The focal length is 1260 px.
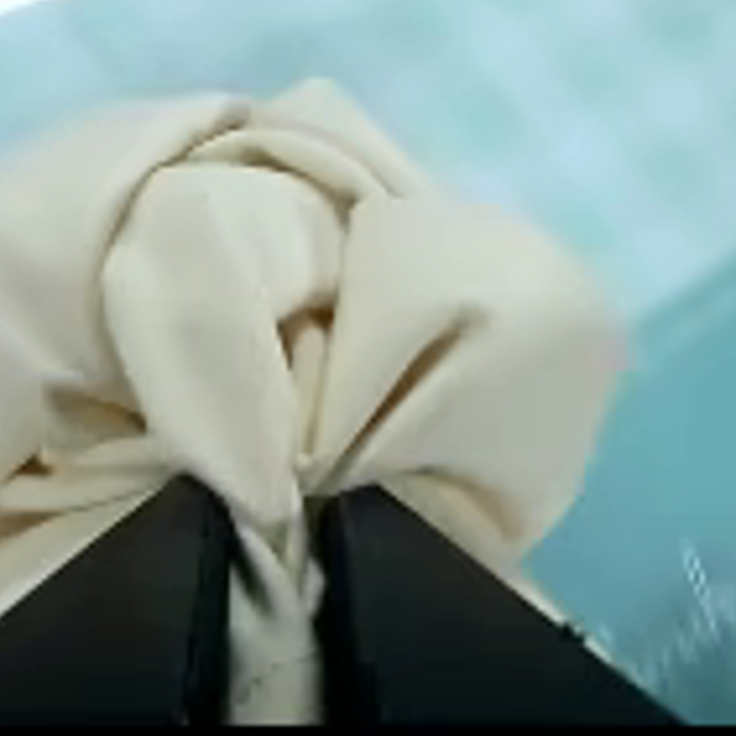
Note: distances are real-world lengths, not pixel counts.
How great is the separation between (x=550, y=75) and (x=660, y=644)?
1.017ft

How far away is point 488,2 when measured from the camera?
2.297ft

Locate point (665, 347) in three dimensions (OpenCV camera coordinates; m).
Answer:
(0.150, -0.011, 0.643)

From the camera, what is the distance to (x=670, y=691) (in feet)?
1.864

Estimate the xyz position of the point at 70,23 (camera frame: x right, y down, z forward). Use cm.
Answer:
(-14.7, -17.1, 60.8)

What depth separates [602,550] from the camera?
584mm

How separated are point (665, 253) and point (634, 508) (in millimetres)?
148

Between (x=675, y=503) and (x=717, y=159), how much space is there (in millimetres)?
212

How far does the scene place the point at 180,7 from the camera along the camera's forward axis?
2.076ft

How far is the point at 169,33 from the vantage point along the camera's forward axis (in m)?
0.624

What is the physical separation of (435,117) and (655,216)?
0.129 metres

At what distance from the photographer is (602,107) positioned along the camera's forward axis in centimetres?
69.6

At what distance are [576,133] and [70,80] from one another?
0.272m

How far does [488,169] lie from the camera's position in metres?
0.653

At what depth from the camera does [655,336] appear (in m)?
0.643

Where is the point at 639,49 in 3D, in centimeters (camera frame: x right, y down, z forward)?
(15.6, -18.3, 72.3)

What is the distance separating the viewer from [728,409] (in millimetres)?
639
